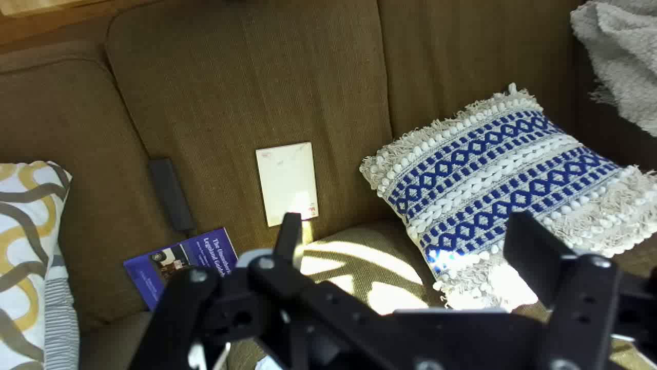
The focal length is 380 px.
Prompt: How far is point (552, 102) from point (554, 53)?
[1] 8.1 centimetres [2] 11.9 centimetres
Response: [2] 11.9 centimetres

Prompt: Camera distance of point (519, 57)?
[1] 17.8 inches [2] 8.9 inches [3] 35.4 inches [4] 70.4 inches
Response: [3] 35.4 inches

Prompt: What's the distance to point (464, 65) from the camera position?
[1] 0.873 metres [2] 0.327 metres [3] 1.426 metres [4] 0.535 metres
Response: [1] 0.873 metres

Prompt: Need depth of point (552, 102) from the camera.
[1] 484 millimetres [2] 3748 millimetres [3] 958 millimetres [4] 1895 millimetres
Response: [3] 958 millimetres

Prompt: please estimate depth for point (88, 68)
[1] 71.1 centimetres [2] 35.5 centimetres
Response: [1] 71.1 centimetres

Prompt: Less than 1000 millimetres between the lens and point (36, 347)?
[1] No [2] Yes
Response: [2] Yes

